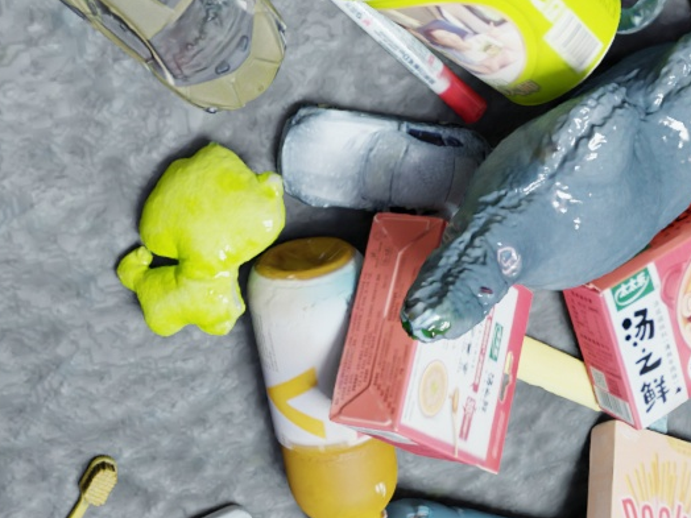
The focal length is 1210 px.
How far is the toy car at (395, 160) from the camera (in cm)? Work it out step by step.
Opposite edges: (277, 149), (472, 176)
Real size: about 10.6 cm
Apparent size = sqrt((472 - 277)^2 + (176 - 149)^2) = 197 px
Depth = focal length * real size / apparent size = 1210 * 10.6 / 197 = 65.1 cm
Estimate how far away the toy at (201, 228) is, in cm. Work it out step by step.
Opposite edges: (239, 156), (156, 334)
Real size: about 10.1 cm
Apparent size = sqrt((239 - 156)^2 + (334 - 156)^2) = 196 px
Depth = focal length * real size / apparent size = 1210 * 10.1 / 196 = 62.4 cm
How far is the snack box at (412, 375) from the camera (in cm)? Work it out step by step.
Opposite edges: (443, 220), (394, 446)
Real size: about 12.7 cm
Apparent size = sqrt((443 - 394)^2 + (446 - 220)^2) = 231 px
Depth = focal length * real size / apparent size = 1210 * 12.7 / 231 = 66.5 cm
